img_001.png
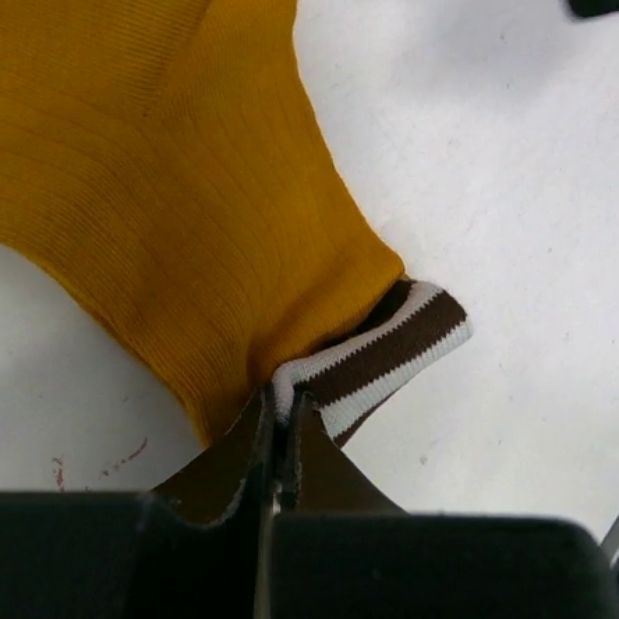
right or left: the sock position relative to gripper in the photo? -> Left.
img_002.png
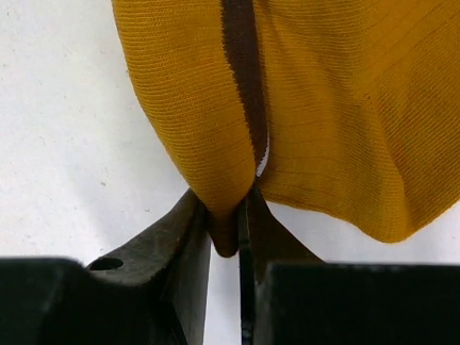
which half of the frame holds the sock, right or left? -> Right.
